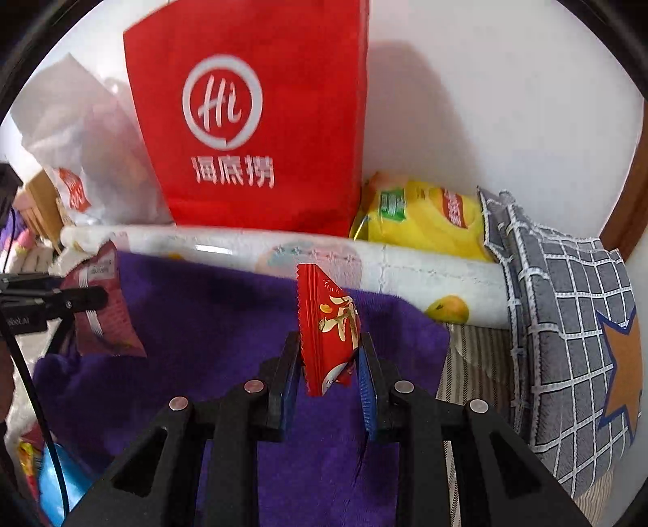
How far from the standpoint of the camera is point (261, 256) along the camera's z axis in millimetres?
193

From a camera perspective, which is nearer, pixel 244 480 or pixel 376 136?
pixel 244 480

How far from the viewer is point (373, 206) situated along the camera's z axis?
9.05 inches

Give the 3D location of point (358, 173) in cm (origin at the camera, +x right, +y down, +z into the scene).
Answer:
(2.7, -9.6, 21.8)

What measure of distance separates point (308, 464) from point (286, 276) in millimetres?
136

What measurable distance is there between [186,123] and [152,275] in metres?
0.150

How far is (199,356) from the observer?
6.77 inches

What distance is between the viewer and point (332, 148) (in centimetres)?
16.5

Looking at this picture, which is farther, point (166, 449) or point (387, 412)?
point (387, 412)

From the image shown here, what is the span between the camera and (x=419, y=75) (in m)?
0.197

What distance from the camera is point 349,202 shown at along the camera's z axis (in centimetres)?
20.7

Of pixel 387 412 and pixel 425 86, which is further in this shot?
pixel 425 86

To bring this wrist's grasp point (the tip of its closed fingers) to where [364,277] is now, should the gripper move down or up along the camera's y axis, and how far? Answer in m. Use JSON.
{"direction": "up", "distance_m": 0.036}

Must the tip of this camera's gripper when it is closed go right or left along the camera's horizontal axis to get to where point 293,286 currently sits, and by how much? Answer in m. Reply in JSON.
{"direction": "left", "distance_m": 0.028}

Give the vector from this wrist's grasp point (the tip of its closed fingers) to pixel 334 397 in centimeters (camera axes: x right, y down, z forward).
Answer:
(0.2, 4.5, 2.6)

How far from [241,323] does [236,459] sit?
0.509ft

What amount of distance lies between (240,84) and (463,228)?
0.801 ft

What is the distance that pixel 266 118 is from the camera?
155 mm

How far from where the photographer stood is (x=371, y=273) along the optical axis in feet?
0.611

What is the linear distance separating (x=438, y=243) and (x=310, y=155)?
0.138 metres

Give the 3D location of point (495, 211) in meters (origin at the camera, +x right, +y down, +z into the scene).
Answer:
(0.185, -0.072, 0.226)

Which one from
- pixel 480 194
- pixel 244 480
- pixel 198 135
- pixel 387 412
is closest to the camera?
pixel 244 480

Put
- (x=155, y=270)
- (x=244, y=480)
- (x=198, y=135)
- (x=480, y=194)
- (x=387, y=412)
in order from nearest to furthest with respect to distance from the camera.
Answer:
(x=244, y=480), (x=387, y=412), (x=198, y=135), (x=155, y=270), (x=480, y=194)

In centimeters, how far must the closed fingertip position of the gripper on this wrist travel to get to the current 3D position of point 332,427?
6.3

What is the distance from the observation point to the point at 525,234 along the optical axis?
0.154 metres

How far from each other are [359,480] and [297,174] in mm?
221

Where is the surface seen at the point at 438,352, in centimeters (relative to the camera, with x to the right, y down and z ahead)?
(7.8, 5.5, 16.2)
